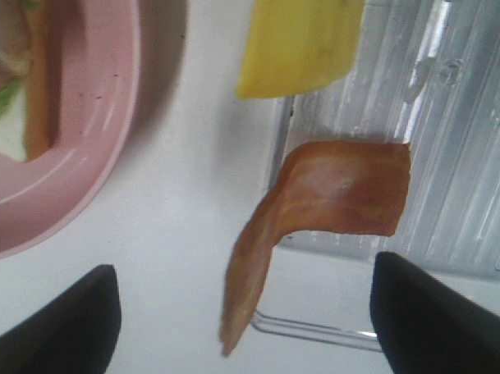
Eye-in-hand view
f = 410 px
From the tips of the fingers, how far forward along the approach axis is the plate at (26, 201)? 8.2 cm
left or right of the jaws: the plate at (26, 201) left
